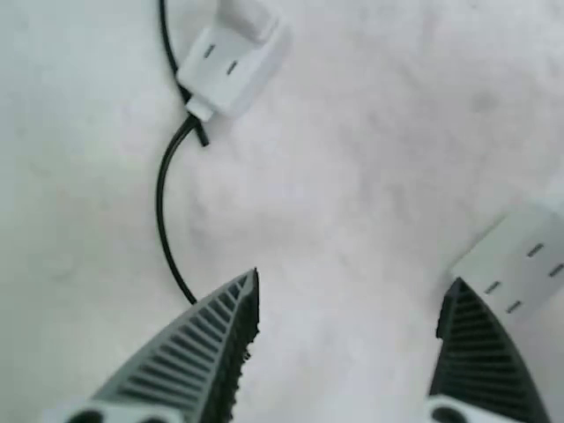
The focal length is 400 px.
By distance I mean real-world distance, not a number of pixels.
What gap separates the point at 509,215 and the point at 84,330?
20.7 centimetres

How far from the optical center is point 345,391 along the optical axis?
18.7cm

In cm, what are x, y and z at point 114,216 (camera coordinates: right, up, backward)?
(-8.1, -0.1, -19.3)

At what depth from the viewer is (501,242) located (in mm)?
176

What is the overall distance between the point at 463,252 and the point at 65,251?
188mm

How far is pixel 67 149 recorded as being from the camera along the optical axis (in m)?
0.193

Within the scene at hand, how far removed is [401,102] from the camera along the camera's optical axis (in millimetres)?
176

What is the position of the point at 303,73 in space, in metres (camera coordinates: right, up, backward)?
(0.010, 0.063, -0.180)

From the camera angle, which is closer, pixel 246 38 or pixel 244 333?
pixel 244 333

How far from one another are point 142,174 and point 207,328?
4.49 inches

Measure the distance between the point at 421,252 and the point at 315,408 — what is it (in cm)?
8.9

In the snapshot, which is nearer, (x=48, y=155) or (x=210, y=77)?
(x=210, y=77)

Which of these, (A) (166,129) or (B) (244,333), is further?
(A) (166,129)

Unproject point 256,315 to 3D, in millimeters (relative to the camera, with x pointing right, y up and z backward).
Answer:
(-7, -30, -119)

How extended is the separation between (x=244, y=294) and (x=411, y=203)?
0.327 ft

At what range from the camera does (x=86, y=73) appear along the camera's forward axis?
0.190 meters

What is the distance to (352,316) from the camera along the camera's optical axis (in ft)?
0.606

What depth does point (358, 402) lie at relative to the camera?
18.7cm

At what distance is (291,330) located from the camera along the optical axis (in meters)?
0.188

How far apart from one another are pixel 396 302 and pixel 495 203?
62 millimetres

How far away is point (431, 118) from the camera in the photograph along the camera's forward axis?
0.176 m

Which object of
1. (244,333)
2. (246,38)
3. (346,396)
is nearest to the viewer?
(244,333)

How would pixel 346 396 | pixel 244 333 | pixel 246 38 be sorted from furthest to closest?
pixel 346 396 → pixel 246 38 → pixel 244 333
